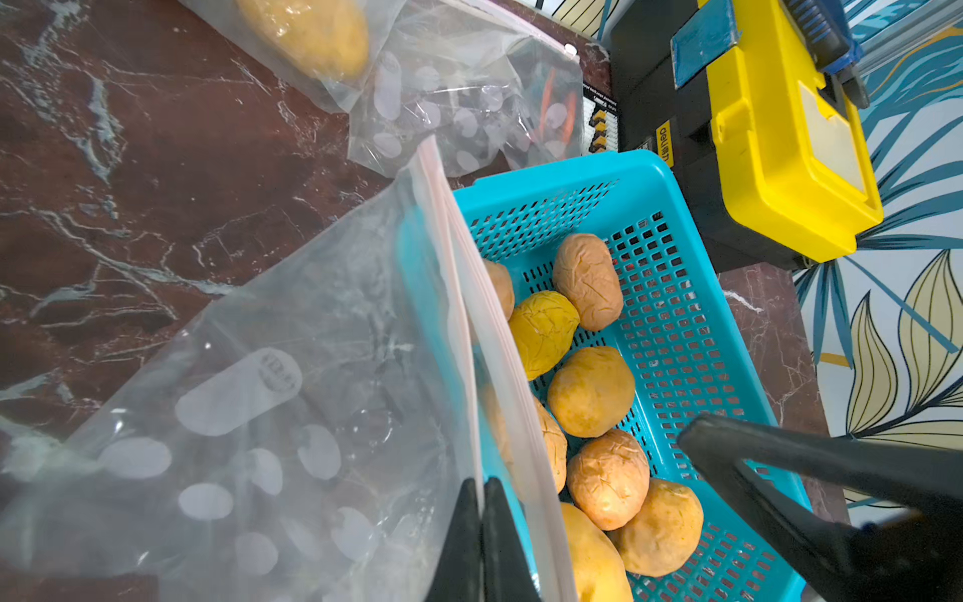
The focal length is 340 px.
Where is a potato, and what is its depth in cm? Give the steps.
Location: (610, 465)
Opposite edges: (581, 509), (641, 448)
Apparent size = sqrt((641 - 581)**2 + (509 - 448)**2) = 86 px
Real size ~ 7.2 cm
Distance = focal length * real size / apparent size = 340 * 7.2 / 86 = 28.5 cm
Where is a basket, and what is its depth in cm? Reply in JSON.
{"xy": [610, 195], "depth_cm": 31.0}
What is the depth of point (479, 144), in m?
0.341
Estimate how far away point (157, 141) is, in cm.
22.6
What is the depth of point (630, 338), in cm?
36.1
